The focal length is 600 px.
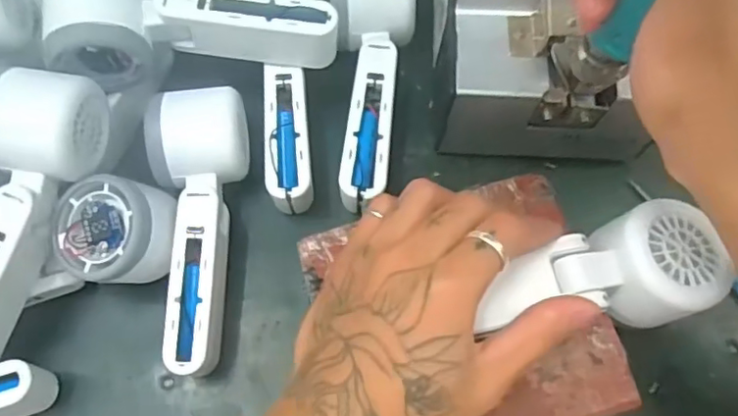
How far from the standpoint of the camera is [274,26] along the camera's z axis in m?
0.33

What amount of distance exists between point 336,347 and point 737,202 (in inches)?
6.69

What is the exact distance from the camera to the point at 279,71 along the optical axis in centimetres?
36.5

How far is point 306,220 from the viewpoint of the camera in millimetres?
377

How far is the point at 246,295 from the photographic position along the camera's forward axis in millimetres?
360

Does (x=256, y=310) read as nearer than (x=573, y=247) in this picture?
No

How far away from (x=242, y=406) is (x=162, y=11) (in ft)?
0.74

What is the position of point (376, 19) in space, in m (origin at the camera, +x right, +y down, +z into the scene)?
(0.005, -0.119, 0.378)

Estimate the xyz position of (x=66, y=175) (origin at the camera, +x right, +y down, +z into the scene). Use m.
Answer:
(-0.161, -0.017, 0.310)

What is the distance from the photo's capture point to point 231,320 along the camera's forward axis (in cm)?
35.5

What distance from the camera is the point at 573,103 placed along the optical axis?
329 mm

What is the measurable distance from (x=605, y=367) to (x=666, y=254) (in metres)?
0.06

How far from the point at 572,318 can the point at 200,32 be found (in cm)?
24.8

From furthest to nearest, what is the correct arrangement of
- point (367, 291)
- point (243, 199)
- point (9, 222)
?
point (243, 199) → point (9, 222) → point (367, 291)

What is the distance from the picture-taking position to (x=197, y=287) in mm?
322

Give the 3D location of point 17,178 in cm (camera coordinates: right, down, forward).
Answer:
(-18.8, -1.6, 30.9)

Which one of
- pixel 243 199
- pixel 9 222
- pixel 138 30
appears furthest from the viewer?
pixel 243 199

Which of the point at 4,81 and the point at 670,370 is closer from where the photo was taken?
the point at 4,81

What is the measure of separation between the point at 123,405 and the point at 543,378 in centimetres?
23.1

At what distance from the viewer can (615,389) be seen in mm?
310

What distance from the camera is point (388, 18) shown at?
37.9 centimetres

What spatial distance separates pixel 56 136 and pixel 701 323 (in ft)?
1.21

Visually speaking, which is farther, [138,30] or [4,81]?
[138,30]
